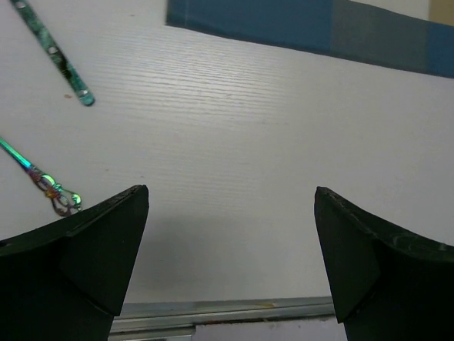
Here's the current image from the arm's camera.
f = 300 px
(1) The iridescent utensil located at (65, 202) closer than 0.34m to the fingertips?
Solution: Yep.
